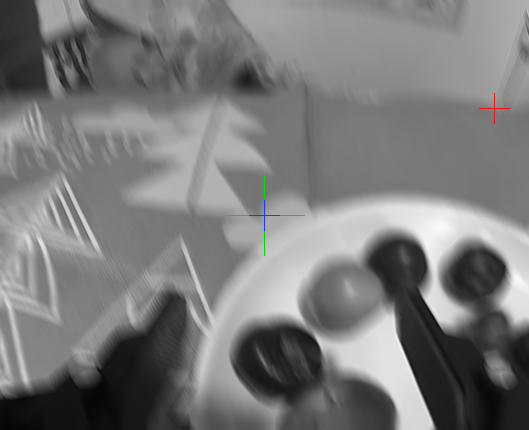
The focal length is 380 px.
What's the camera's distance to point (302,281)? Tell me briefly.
20.5 centimeters, roughly.
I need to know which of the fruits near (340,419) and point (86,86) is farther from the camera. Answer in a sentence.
Point (86,86) is the farther one.
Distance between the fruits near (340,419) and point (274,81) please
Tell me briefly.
61.0 centimeters
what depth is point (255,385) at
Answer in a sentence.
The depth is 15.5 centimeters.
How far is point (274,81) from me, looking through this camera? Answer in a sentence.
That's 65.1 centimeters.
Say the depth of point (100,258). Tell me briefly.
About 22.5 centimeters from the camera.
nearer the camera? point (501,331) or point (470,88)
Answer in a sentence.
The nearer one is point (501,331).
